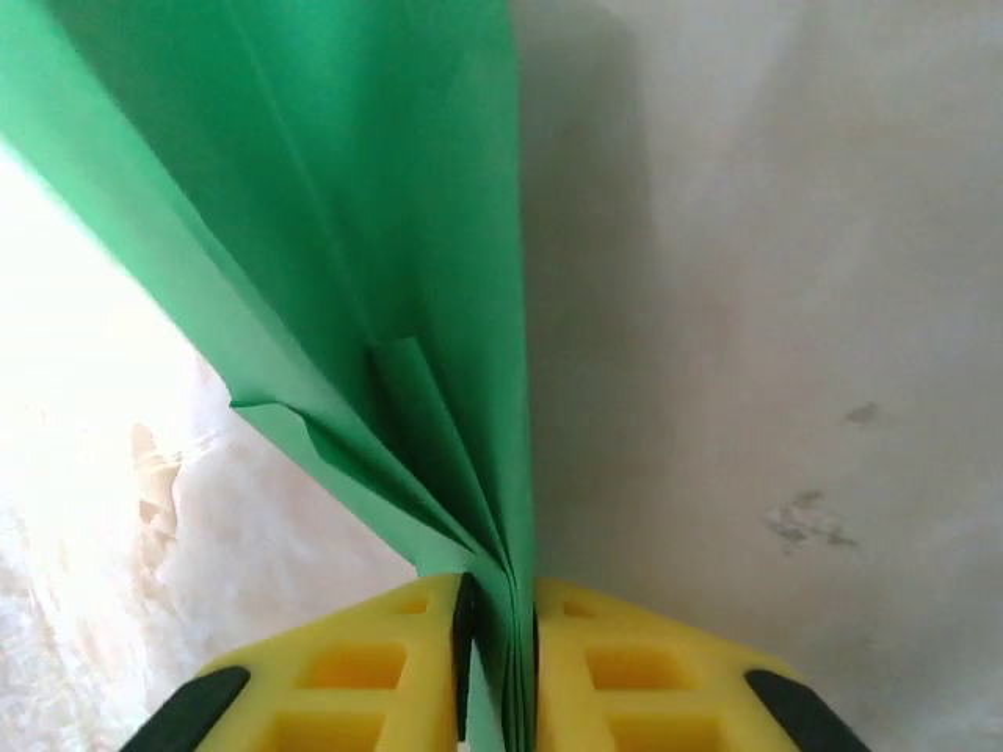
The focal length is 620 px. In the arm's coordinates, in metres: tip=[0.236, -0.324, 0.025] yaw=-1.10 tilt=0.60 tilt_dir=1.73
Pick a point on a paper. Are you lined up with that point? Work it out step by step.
Paper: at (394, 235)
Where the gripper would land if lowered straight down: (496, 606)
Offset right in the picture ≈ -0.022 m
Offset up in the picture ≈ 0.054 m
Picture right, in the arm's axes = (cos(yaw), sin(yaw)) = (cos(-1.10), sin(-1.10)) = (0.454, -0.891)
Picture up, in the arm's axes = (-sin(yaw), cos(yaw)) = (0.891, 0.454)
Move = offset right × picture right + offset up × picture up = -0.022 × (0.454, -0.891) + 0.054 × (0.891, 0.454) = (0.038, 0.044) m
New position = tip + move = (0.236, -0.324) + (0.038, 0.044) = (0.274, -0.280) m
Distance to move = √(0.038² + 0.044²) = 0.058 m
Lined up (within 0.02 m)? 0.058 ≥ 0.02, so no
